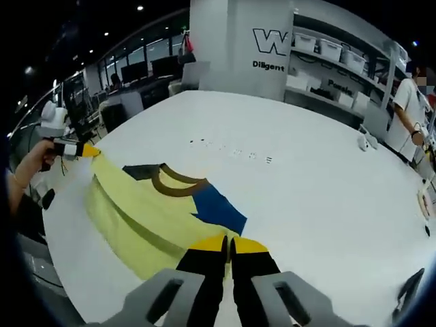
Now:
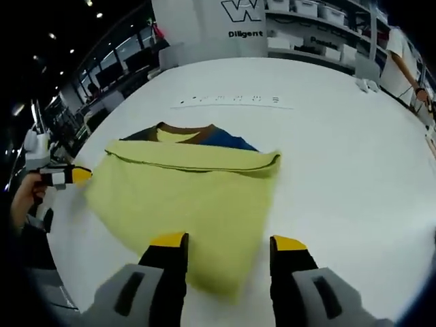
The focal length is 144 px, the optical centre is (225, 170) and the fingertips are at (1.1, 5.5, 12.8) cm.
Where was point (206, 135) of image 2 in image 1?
[198, 189]
